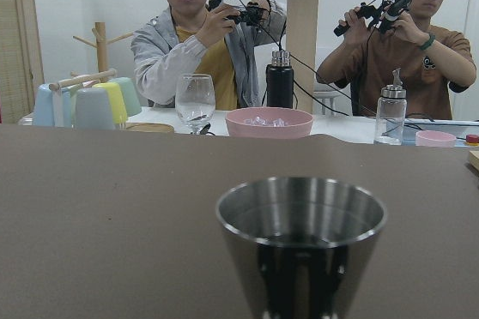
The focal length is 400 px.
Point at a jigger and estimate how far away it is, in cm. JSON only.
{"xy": [300, 234], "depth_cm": 19.0}
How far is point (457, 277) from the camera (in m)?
0.32
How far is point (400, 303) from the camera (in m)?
0.28
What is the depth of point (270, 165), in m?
0.55
